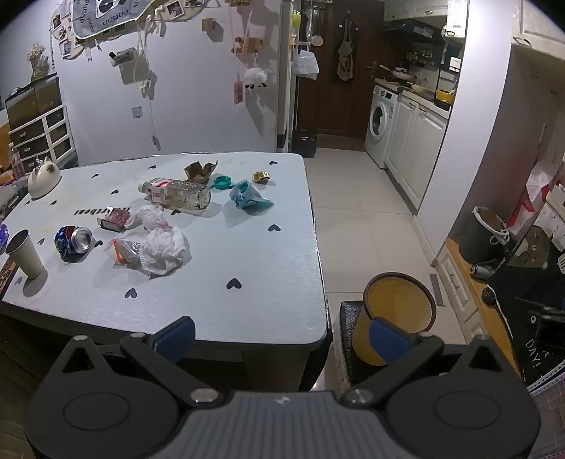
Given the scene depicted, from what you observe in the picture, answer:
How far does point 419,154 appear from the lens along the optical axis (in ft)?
5.673

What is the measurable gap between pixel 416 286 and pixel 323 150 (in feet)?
7.692

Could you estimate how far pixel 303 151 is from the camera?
100.66 inches

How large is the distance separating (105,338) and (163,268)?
0.182 m

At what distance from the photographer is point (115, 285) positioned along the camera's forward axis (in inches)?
17.68

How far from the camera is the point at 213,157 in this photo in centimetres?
85.0

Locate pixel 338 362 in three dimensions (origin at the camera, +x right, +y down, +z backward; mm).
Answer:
(226, 427, -1003)

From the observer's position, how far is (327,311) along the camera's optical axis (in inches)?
17.30

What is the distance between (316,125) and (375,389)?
3.424m

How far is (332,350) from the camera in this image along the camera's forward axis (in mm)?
1163

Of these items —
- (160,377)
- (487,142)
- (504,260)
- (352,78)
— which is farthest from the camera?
(352,78)

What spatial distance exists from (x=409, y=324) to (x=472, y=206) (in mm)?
908

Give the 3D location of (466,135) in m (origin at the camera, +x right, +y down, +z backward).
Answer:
(1.054, -0.704, -1.118)

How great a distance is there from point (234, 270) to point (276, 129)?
2.793ft

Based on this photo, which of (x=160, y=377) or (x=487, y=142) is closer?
(x=160, y=377)

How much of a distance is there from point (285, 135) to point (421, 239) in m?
1.222

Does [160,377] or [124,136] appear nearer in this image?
[160,377]

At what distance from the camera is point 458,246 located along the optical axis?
1.343 meters

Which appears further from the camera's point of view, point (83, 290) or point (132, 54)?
point (132, 54)

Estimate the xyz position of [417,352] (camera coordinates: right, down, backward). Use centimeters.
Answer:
(4.6, 3.2, -7.7)

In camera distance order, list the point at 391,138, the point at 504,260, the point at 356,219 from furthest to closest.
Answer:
the point at 391,138 > the point at 356,219 > the point at 504,260

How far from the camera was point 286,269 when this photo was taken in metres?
0.501

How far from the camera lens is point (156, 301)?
1.423 ft
